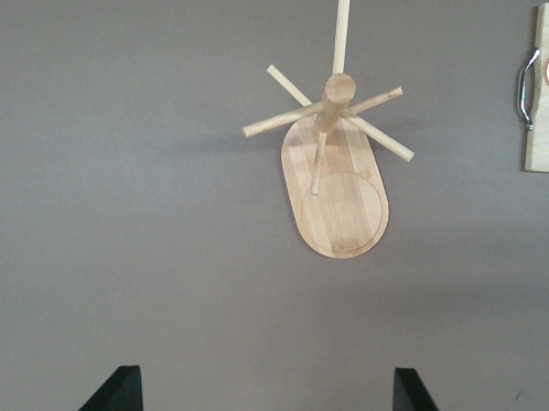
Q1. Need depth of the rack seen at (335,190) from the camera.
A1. 62.5cm

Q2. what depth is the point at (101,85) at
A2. 64.4cm

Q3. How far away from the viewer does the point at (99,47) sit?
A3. 64.3cm

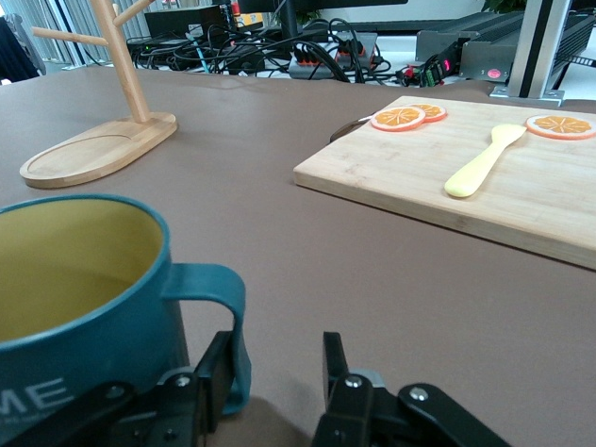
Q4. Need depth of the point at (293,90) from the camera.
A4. 61.9cm

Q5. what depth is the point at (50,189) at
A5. 39.9cm

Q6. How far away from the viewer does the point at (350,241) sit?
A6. 26.6cm

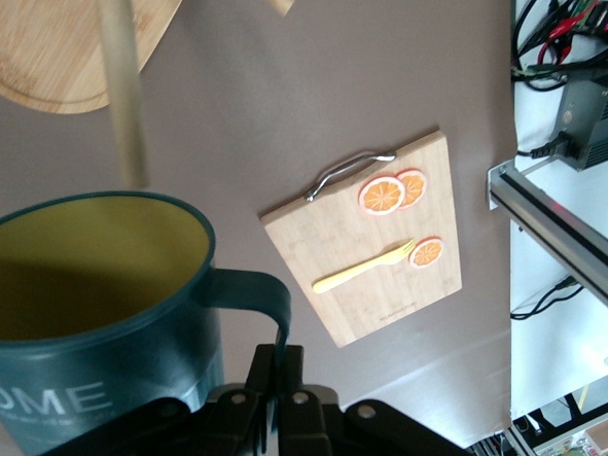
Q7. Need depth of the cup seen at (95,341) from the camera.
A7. 10.9cm

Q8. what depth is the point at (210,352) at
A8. 14.9cm

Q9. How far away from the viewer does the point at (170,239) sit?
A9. 16.9cm

